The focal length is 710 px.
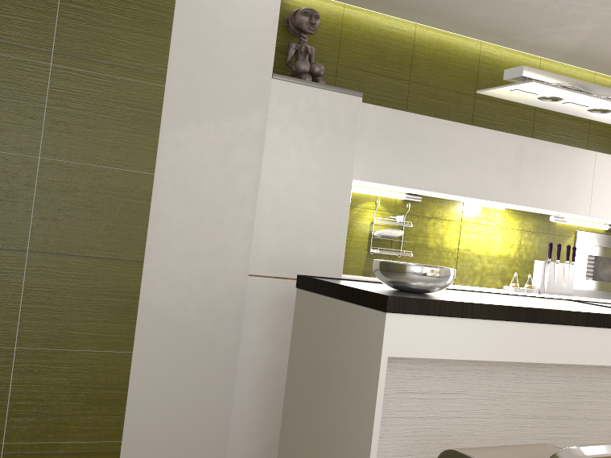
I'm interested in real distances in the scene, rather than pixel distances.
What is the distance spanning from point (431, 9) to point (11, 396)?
3005 mm

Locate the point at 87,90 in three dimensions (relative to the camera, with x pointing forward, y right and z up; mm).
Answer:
(3150, -980, 622)

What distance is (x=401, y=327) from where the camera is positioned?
2.35 m

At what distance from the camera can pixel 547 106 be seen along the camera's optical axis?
3.20m

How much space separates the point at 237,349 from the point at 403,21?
7.56 ft

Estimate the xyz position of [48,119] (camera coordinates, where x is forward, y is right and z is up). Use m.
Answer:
(3.08, -1.13, 0.48)

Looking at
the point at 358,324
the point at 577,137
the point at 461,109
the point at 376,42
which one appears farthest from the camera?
the point at 577,137

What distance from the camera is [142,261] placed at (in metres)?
3.30

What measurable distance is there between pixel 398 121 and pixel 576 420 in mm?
1848

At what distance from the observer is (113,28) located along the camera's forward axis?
10.5 ft

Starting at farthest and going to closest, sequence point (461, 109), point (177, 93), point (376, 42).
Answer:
point (461, 109) → point (376, 42) → point (177, 93)

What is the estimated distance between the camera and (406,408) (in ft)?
8.61

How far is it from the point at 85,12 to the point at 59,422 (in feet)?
6.05

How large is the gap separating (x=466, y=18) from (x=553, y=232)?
1.72 m

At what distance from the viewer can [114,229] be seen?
127 inches

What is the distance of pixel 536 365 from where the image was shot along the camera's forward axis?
2.90 meters

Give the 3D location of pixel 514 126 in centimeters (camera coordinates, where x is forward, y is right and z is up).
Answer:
(489, 141, 69)

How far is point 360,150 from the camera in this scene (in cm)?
397

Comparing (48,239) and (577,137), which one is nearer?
(48,239)

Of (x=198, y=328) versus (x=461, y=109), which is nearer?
(x=198, y=328)

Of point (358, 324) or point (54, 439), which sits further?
point (54, 439)

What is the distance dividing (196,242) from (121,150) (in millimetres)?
562

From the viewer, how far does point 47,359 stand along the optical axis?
123 inches
